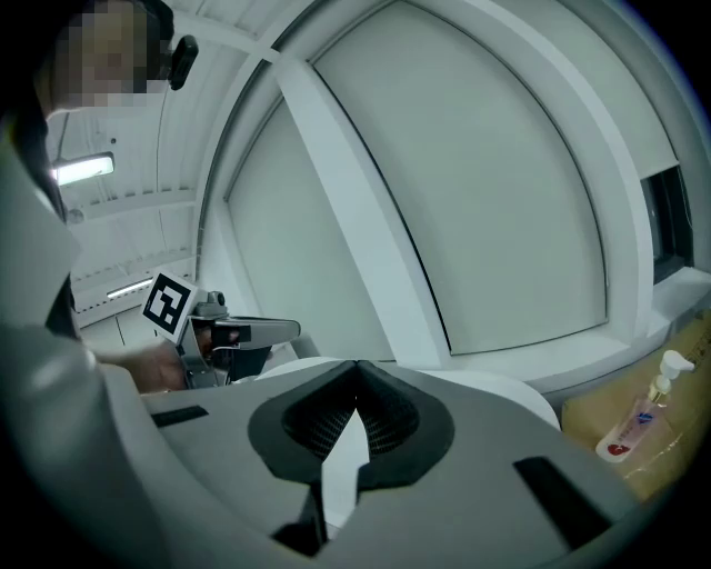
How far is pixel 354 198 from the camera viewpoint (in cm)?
65.9

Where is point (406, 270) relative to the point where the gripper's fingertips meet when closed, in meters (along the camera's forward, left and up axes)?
(0.520, -0.201, 0.092)

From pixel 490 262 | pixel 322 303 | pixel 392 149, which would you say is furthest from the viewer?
pixel 322 303

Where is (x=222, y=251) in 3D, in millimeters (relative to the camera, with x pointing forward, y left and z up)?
(1781, 1678, 367)

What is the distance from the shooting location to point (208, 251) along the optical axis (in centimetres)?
234.7

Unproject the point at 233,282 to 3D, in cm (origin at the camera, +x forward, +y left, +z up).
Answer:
(177.1, 147.3, -2.6)

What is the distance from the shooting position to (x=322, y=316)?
1.240 m

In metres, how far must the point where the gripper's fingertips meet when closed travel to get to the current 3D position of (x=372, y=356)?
1.065

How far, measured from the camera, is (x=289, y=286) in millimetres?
1386

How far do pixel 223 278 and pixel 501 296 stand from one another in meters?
2.865

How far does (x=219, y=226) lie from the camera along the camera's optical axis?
169.6cm

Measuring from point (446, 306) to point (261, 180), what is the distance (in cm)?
172.8

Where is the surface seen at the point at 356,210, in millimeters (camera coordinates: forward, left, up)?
(673, -2, 295)

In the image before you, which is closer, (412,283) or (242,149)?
(412,283)

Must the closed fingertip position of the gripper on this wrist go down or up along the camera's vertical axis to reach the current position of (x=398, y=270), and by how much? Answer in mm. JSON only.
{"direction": "up", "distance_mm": 93}

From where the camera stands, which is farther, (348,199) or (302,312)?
(302,312)

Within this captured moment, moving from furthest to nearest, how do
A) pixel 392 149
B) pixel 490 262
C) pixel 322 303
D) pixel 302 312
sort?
1. pixel 302 312
2. pixel 322 303
3. pixel 392 149
4. pixel 490 262

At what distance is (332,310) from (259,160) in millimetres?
1508

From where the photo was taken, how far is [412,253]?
0.733 m

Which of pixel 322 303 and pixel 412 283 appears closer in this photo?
pixel 412 283

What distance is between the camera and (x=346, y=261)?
989 millimetres

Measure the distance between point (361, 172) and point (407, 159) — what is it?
0.805 feet

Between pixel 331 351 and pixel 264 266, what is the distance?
1.047 meters

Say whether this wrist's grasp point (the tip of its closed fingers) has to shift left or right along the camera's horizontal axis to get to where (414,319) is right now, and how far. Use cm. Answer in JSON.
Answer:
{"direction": "right", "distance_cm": 25.1}

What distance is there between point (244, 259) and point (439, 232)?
2058 millimetres

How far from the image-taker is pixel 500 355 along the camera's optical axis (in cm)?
60.7

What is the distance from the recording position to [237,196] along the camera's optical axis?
1.614 metres
